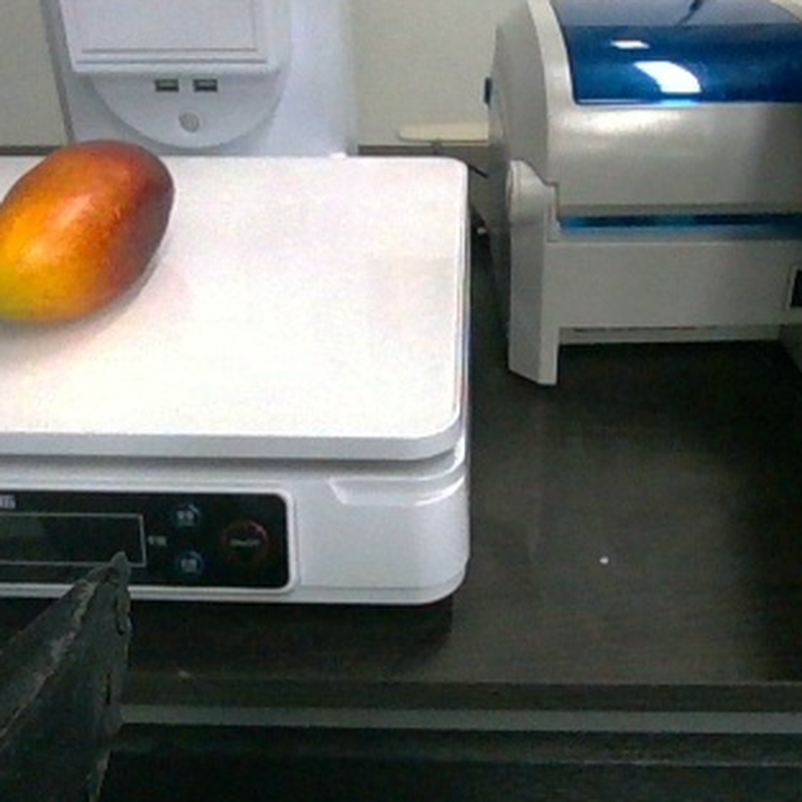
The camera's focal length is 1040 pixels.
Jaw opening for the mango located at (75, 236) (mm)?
Best guess: 59 mm.
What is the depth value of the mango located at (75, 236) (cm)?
39.4 cm.
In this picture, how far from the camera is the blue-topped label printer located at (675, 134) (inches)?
Maybe 18.9 in.
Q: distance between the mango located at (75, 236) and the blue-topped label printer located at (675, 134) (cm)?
~26.9 cm
